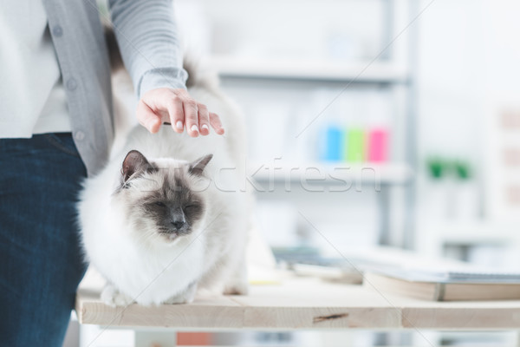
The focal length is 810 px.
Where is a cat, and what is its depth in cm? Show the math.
Pixel: (172, 212)
Endpoints: (128, 304), (222, 94)
Apparent size = √((222 - 128)² + (304 - 94)²) = 230 px
True size ≈ 29.0 cm
Depth = focal length · true size / apparent size = 810 · 29.0 / 230 = 102.1 cm
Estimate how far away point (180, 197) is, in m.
1.01
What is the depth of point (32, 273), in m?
1.09
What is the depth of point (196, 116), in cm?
96.7
